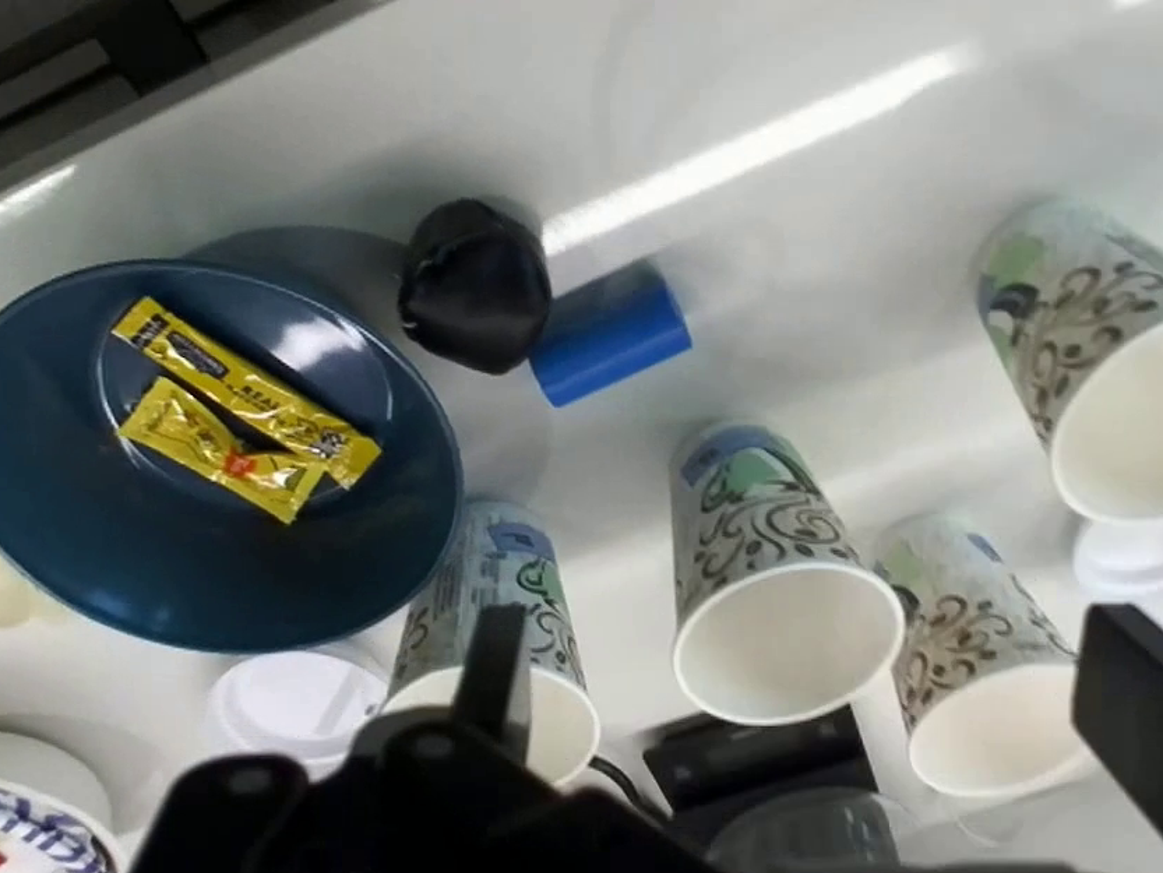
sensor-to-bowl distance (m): 0.387
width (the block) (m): 0.061
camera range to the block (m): 0.391
